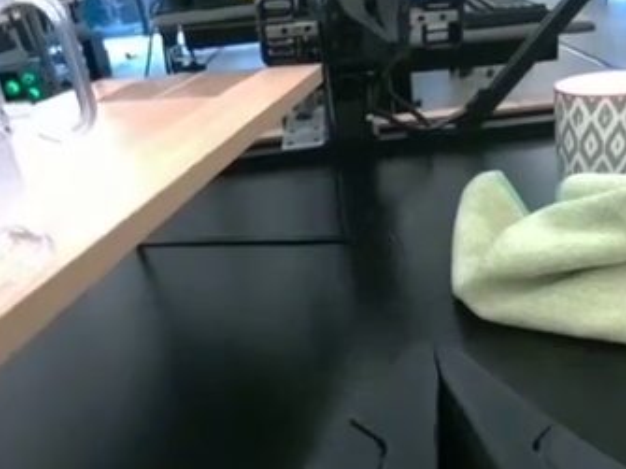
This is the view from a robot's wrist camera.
which is nearer, point (x=492, y=223) or point (x=322, y=165)
Reply in plain English.
Point (x=492, y=223) is the nearer one.
which is nearer, point (x=342, y=17) or point (x=255, y=152)
Reply in plain English.
Point (x=342, y=17) is the nearer one.
which is nearer, point (x=275, y=421) or point (x=60, y=374)
Reply in plain English.
Point (x=275, y=421) is the nearer one.
Tell me the distance between the camera and point (x=327, y=129). A rough figure will do. Reply in plain English.
Estimated at 75 cm.
How far would I have to move to get from point (x=322, y=165) to point (x=492, y=223) in a straight line? A rough figure will do. Reply in plain English.
approx 28 cm
